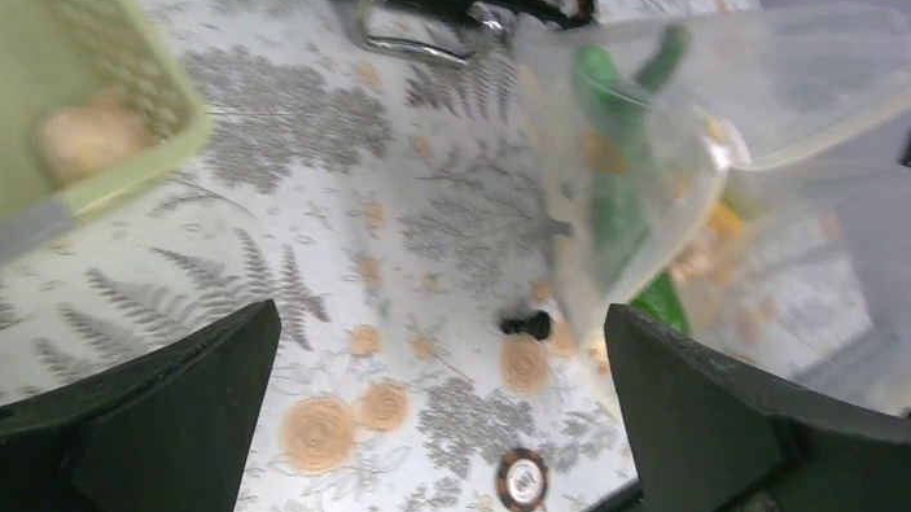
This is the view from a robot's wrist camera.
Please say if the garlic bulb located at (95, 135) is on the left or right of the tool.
left
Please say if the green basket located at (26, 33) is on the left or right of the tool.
left
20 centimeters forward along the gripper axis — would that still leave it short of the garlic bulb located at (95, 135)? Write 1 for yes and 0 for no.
0
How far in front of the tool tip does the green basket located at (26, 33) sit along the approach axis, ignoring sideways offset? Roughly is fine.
17 centimeters
